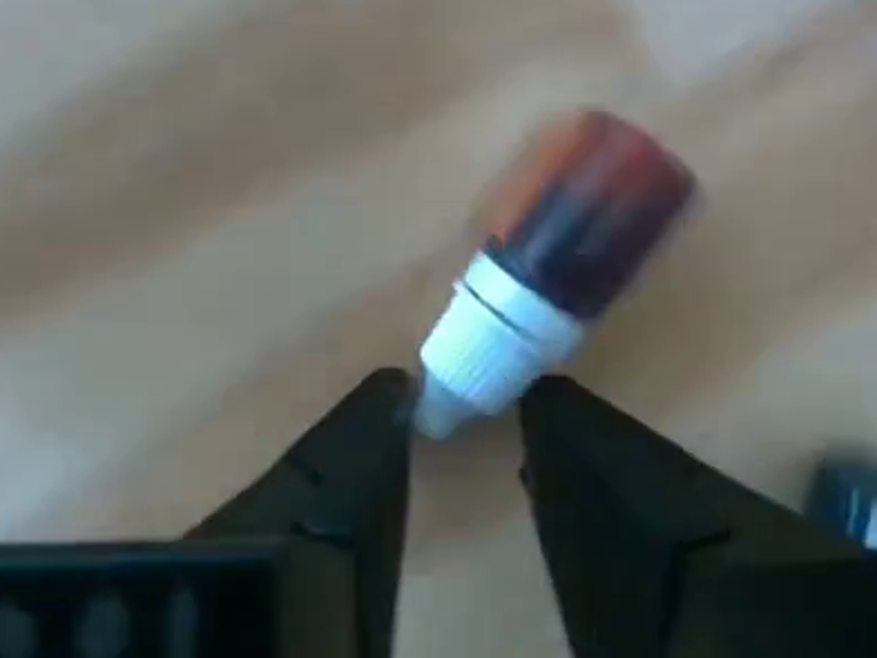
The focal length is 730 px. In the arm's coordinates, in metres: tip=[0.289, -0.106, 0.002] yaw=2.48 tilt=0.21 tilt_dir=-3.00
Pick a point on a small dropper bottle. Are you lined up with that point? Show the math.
Small dropper bottle: at (563, 244)
Going straight down, the gripper lands at: (470, 396)
Offset right in the image ~ 0.008 m
Offset up in the image ~ 0.025 m
Image right, in the arm's axes = (cos(yaw), sin(yaw)) = (cos(2.48), sin(2.48)) = (-0.789, 0.614)
Image up, in the arm's axes = (-sin(yaw), cos(yaw)) = (-0.614, -0.789)
Move = offset right * image right + offset up * image up = 0.008 * (-0.789, 0.614) + 0.025 * (-0.614, -0.789) = (-0.022, -0.015) m
New position = tip + move = (0.289, -0.106) + (-0.022, -0.015) = (0.267, -0.121) m
Length of the move = sqrt((-0.022)**2 + (-0.015)**2) = 0.027 m
Lined up (within 0.02 m)? 0.027 >= 0.02, so no
